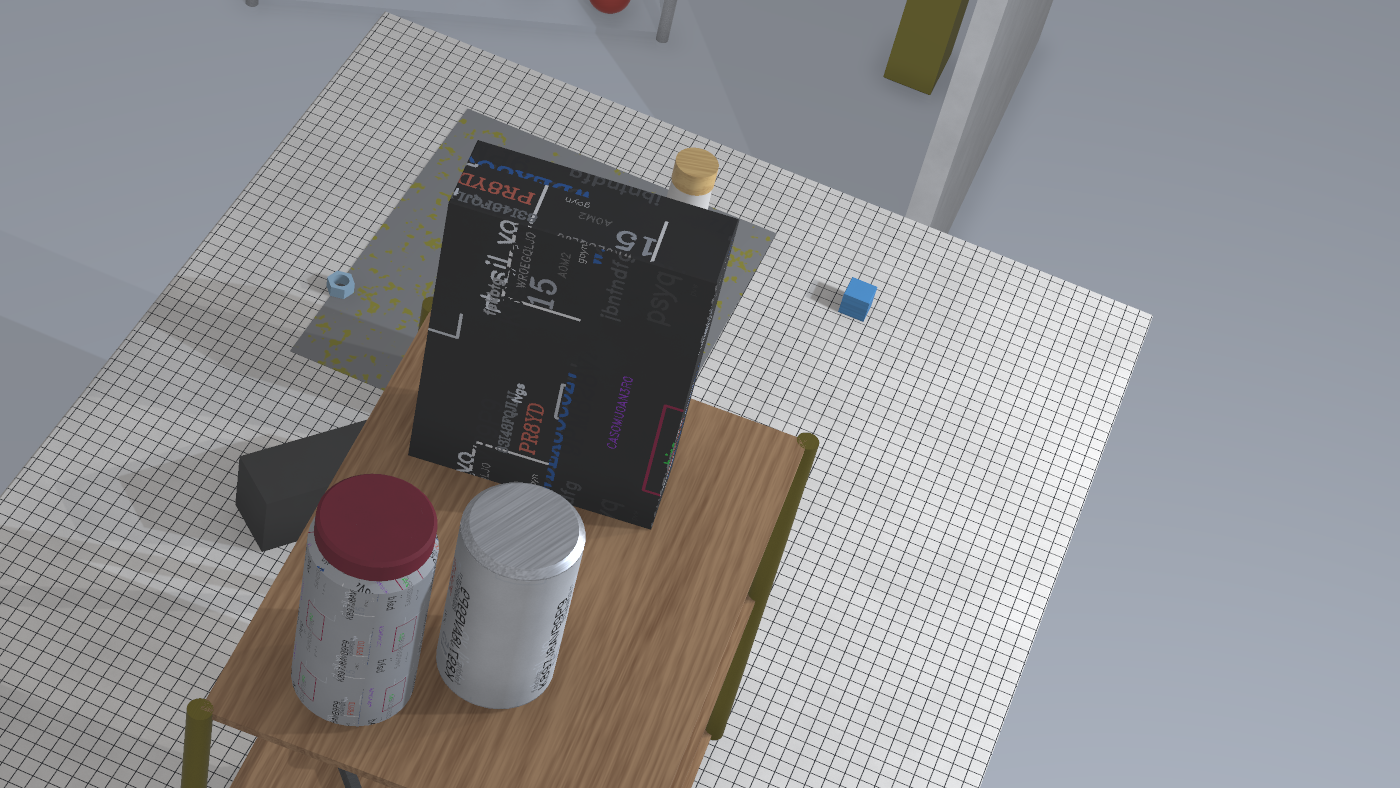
Tell me if the jar @ (364, 599) is farther away than the surface at (97, 221). Return a boolean.
False
Identify whichever of the nut @ (340, 279) and the box @ (567, 331) lies farther from the camera.
The nut
Work out how far the can @ (509, 594) is from the camera's viewpoint.
Approximately 4.5 ft
Tell me the distance from the viewpoint to the surface at (998, 55).
Approximately 10.3 ft
Estimate depth: the surface at (865, 756).
Approximately 6.1 ft
What is the direct line distance between the nut @ (340, 279) and the box @ (567, 331)?
Approximately 2.1 ft
